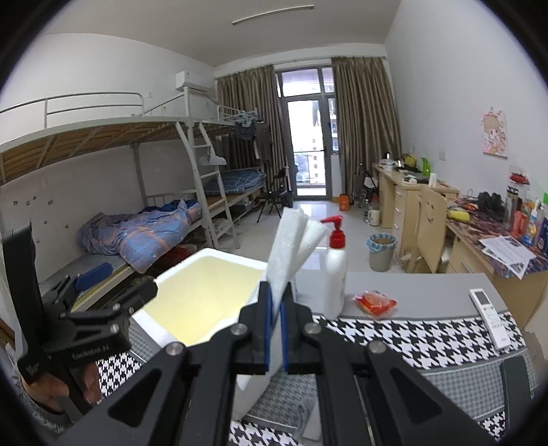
Depth comparison between pixel x=383, y=234 and pixel x=219, y=90: which is farther?
Pixel x=219, y=90.
Estimate the extra distance from the camera to pixel x=187, y=203 compared with pixel x=224, y=286. In m, please.
1.61 metres.
From where this photo was taken, how far away is pixel x=94, y=222 in m?
1.50 metres.
Measure how far pixel x=94, y=222 and pixel x=383, y=234 are from each other. In m, please.
2.78 metres.
What's the range from the camera to pixel x=340, y=93 in m?
2.89 metres.
Depth estimate for pixel x=96, y=218, please. In m, please.
1.56 metres.
